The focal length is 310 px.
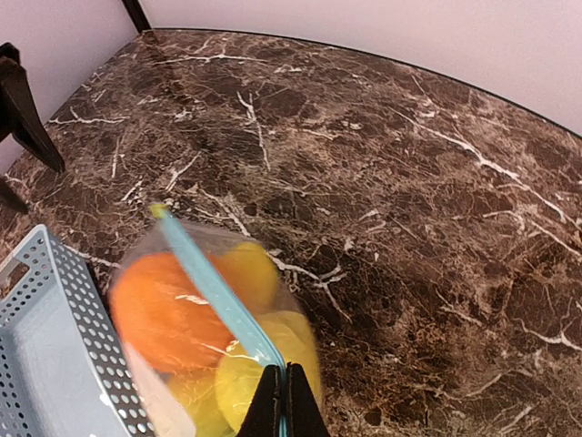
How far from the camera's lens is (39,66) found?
0.517 meters

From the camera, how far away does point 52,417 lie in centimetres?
25.4

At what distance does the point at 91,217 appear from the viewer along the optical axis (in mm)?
388

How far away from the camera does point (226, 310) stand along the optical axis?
0.102m

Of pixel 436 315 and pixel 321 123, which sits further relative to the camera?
pixel 321 123

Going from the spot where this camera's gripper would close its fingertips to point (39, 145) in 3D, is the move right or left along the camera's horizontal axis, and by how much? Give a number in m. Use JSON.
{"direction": "left", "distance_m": 0.156}

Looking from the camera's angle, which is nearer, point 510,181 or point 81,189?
point 510,181

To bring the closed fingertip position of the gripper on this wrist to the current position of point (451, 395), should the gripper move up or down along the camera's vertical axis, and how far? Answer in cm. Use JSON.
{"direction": "down", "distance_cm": 10.7}

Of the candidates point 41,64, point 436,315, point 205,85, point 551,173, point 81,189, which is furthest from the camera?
point 41,64

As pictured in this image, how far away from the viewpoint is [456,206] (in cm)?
30.9

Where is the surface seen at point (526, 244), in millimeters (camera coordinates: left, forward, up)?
(-271, 272, -28)

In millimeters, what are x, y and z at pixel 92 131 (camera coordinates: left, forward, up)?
(352, 488, 162)

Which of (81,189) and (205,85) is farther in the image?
(205,85)

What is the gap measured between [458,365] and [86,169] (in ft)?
1.864

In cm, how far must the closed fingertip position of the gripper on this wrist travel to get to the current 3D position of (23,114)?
20.8

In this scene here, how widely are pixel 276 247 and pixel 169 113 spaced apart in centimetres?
29.9

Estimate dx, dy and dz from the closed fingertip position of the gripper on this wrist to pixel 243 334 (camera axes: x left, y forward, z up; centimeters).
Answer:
(1.3, 0.5, 1.4)

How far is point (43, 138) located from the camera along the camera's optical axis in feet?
0.507

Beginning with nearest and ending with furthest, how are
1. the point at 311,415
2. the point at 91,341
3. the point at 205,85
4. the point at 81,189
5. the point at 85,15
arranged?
the point at 311,415
the point at 91,341
the point at 81,189
the point at 205,85
the point at 85,15

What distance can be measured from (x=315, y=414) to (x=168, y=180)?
375mm

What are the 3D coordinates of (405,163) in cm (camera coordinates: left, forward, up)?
(-14.5, 34.5, 6.6)

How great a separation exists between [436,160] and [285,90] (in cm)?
23.7

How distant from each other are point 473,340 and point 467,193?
164 millimetres

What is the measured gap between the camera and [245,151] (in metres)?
0.391

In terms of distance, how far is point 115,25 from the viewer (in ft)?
2.100

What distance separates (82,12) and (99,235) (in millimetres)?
615

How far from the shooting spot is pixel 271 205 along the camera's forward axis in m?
0.347
